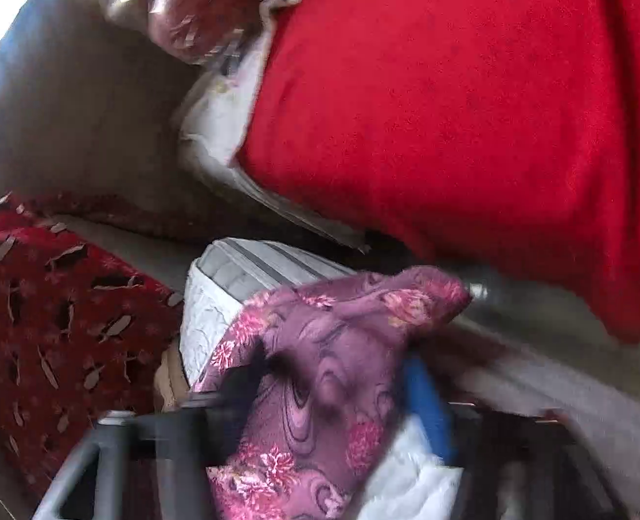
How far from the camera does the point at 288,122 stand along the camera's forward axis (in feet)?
0.637

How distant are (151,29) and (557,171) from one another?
41.5 centimetres

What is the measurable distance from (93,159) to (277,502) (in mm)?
461

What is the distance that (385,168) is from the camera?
0.467ft

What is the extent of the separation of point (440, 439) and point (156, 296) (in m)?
0.334

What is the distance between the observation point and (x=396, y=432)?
0.287 feet

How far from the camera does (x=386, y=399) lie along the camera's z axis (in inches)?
3.51

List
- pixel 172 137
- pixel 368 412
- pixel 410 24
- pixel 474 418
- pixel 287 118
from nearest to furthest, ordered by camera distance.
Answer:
pixel 474 418 → pixel 368 412 → pixel 410 24 → pixel 287 118 → pixel 172 137

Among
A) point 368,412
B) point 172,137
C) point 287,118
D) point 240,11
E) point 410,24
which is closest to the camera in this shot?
point 368,412

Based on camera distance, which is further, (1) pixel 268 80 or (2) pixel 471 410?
(1) pixel 268 80

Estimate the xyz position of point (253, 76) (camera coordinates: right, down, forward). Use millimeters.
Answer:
(-61, -166, 232)

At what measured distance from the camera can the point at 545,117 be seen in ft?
0.253

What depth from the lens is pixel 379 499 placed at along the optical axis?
0.255 feet

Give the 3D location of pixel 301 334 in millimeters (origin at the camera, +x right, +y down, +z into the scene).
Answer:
(-7, 27, 105)

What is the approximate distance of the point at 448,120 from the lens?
0.360 feet

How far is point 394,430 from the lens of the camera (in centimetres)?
8.8

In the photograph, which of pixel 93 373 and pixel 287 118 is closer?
pixel 287 118

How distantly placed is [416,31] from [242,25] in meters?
0.222

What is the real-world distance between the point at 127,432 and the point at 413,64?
0.177m

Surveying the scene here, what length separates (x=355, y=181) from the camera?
161 mm

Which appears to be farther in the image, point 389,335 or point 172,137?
point 172,137

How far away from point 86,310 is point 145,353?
9.4 cm

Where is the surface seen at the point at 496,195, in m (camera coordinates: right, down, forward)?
(0.070, -0.026, 0.104)
